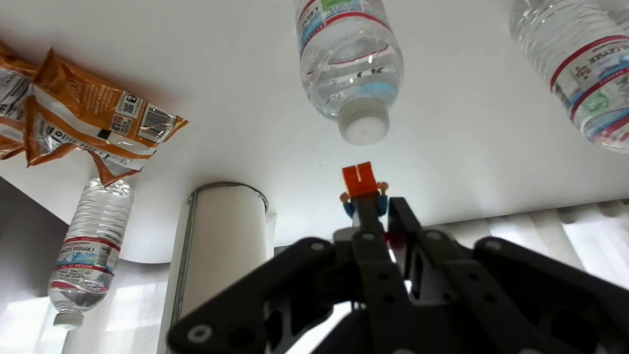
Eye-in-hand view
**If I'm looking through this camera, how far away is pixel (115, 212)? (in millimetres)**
504mm

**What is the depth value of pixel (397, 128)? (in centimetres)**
48.7cm

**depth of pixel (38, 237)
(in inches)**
32.7in

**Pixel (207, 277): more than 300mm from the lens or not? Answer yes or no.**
yes

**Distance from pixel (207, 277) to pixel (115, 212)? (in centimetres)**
16.2cm

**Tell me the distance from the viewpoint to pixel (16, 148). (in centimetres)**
41.1cm

